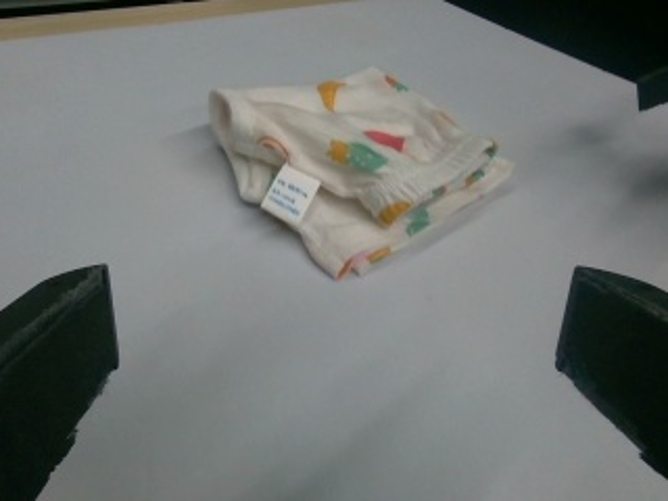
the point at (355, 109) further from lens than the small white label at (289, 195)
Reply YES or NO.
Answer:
YES
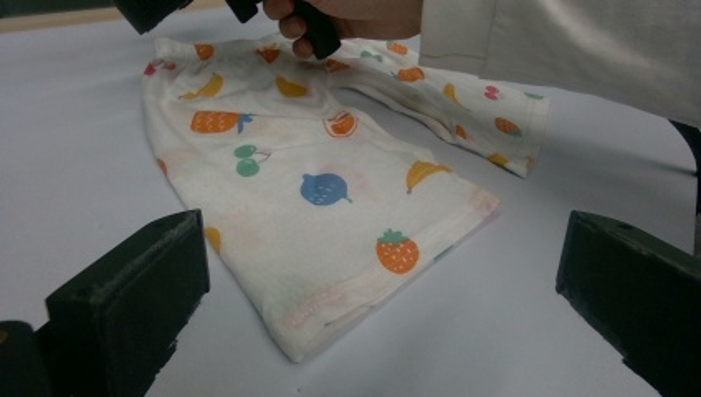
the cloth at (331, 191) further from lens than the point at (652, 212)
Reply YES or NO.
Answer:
NO
